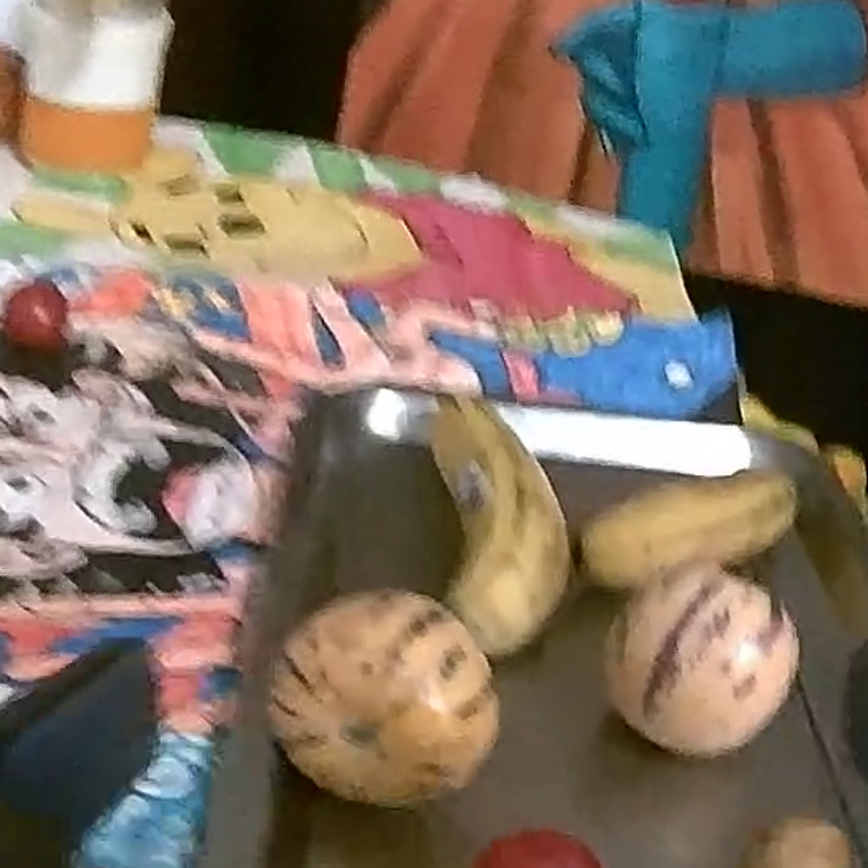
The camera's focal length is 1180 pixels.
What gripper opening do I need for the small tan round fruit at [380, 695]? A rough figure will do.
~0.05 metres

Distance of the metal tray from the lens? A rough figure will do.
~0.24 metres

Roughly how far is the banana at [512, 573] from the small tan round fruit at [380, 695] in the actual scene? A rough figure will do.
~0.09 metres

